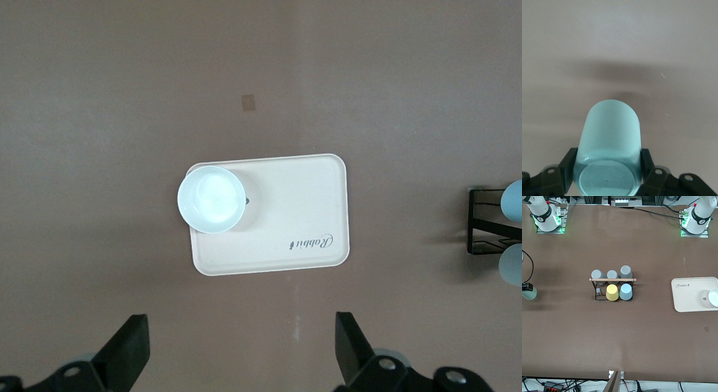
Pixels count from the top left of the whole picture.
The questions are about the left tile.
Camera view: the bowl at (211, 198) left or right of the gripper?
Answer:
left
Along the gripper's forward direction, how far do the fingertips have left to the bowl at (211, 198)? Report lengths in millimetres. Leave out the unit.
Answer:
430
